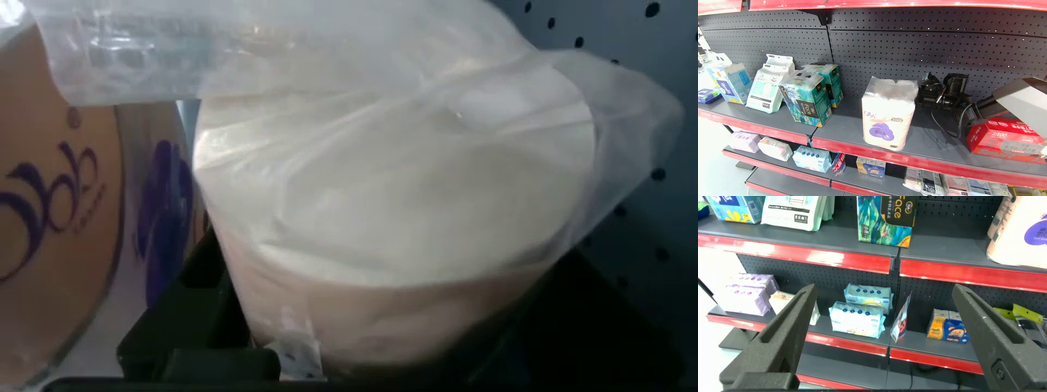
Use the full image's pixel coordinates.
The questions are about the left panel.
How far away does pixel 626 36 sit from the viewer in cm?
20.0

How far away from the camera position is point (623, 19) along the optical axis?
20.2 cm

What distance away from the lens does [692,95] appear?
169mm

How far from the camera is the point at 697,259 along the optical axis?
157 millimetres

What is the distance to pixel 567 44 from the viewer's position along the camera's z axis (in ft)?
0.770

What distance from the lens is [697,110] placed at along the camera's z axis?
167 millimetres

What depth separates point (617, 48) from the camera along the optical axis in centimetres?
20.4
